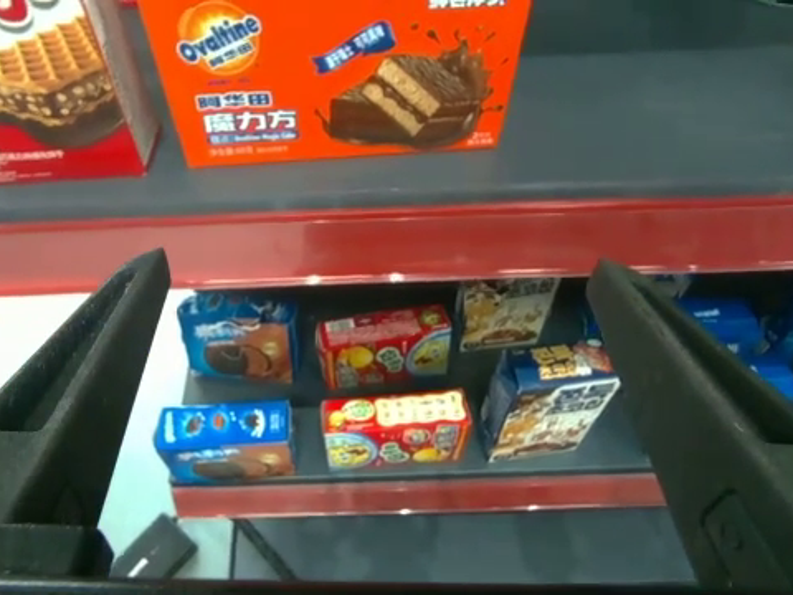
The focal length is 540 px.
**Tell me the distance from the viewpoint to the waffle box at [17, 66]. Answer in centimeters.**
Close to 23.3 centimeters.

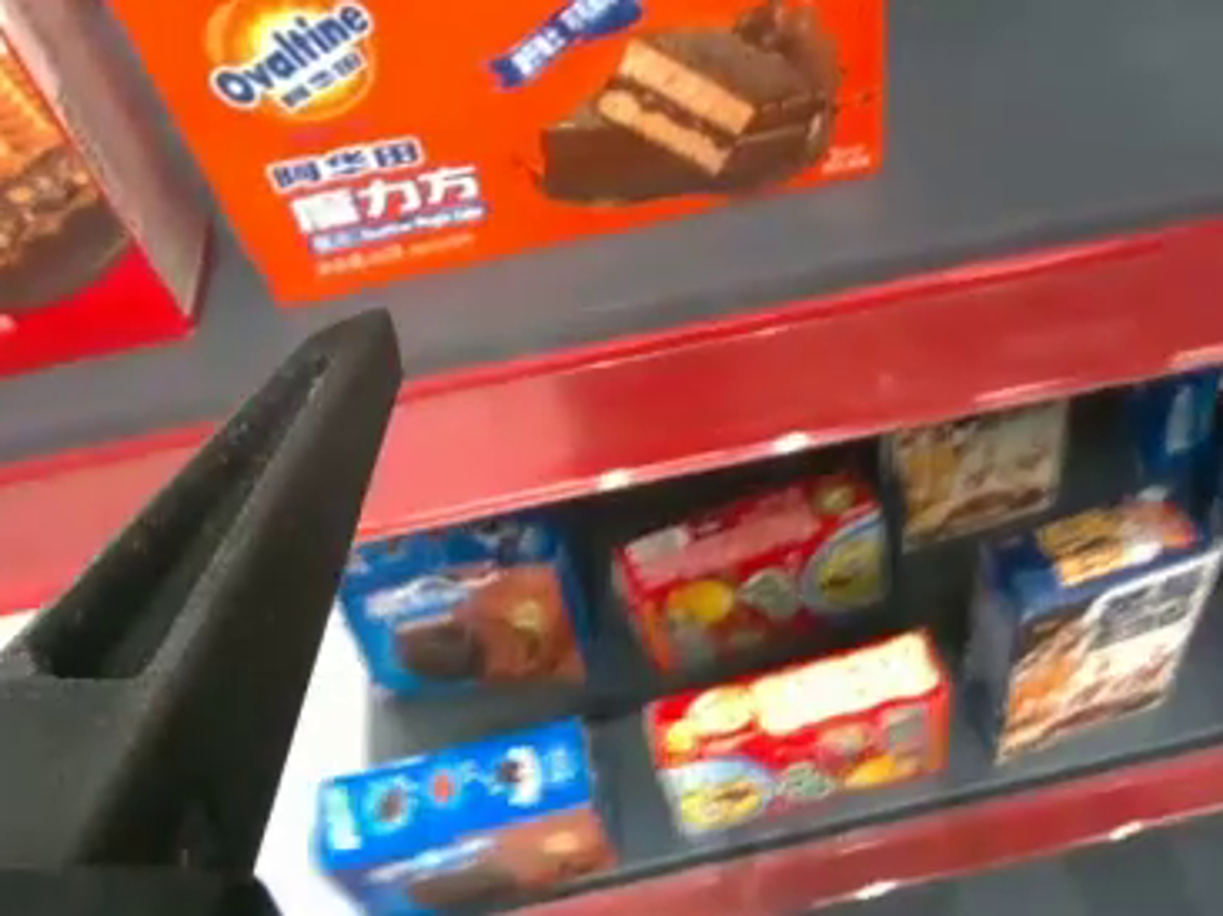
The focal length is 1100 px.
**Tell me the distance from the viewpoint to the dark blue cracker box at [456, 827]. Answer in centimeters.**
Close to 49.4 centimeters.

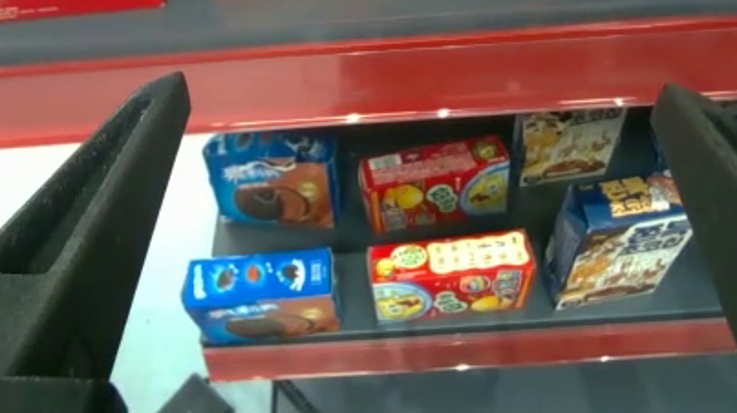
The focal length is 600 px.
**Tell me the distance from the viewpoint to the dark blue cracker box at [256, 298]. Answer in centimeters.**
Close to 50.0 centimeters.

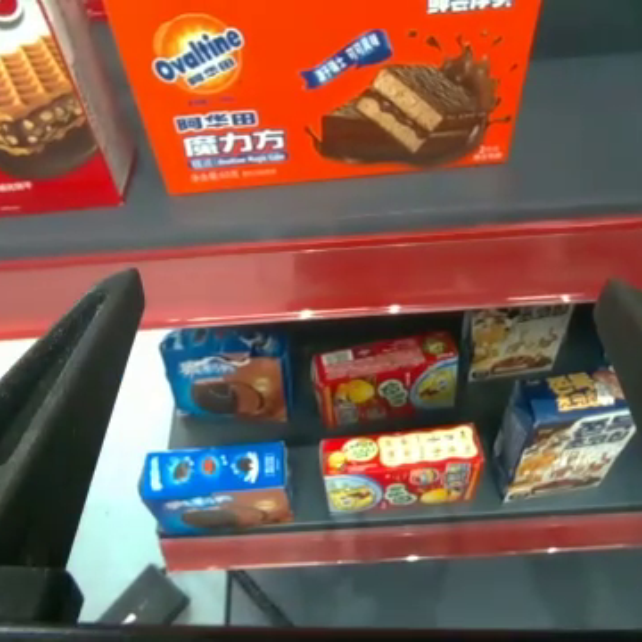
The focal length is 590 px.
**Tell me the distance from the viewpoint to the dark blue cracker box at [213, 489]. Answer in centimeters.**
Close to 50.2 centimeters.

